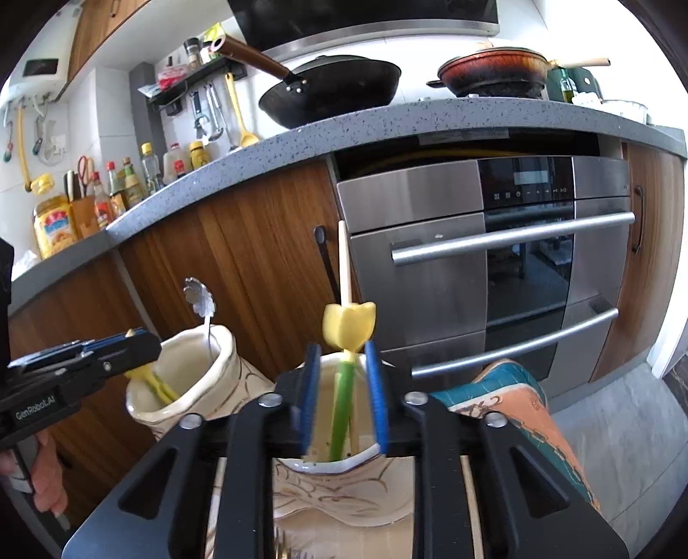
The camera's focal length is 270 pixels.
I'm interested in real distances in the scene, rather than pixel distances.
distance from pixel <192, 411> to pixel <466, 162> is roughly thirty-nine centimetres
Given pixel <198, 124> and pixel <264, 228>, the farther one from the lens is pixel <198, 124>.
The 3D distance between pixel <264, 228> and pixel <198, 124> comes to seventy-four centimetres.
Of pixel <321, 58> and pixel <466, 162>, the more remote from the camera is pixel <321, 58>.
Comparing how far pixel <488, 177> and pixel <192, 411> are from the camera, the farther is pixel <488, 177>.
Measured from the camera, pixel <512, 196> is thirty-two centimetres away.
